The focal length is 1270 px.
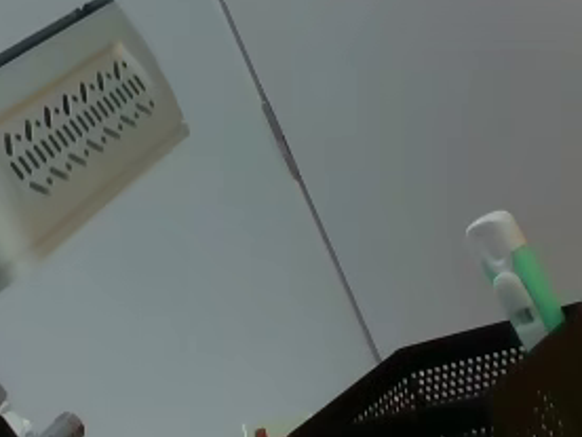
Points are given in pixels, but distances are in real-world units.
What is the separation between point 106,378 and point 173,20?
0.279 m

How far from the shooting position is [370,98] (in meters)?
0.695

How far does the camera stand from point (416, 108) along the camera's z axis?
681 mm

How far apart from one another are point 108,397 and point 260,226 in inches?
8.39

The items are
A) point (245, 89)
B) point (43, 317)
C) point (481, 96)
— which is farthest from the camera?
point (43, 317)

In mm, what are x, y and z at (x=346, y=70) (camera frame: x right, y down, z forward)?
(30, -81, 699)

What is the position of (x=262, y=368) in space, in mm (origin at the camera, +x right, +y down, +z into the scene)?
(-18, 94, 807)

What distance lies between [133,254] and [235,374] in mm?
104

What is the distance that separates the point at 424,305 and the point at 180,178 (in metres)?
0.177

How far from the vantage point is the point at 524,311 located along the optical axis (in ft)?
1.304

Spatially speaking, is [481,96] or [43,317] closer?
[481,96]

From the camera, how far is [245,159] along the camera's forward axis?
0.760 m

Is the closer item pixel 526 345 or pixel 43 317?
pixel 526 345

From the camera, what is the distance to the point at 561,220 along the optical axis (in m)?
0.653

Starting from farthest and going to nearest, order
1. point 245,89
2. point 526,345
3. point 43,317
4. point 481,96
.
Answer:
point 43,317 → point 245,89 → point 481,96 → point 526,345

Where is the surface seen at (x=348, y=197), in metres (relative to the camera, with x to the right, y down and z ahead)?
(0.033, -0.012, 0.725)

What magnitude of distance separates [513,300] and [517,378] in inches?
1.61

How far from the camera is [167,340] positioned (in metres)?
0.850

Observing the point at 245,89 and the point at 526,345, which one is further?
the point at 245,89

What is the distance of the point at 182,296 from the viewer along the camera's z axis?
828 mm

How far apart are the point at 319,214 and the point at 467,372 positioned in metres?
0.325

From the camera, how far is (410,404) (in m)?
0.435

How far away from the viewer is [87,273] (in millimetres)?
874
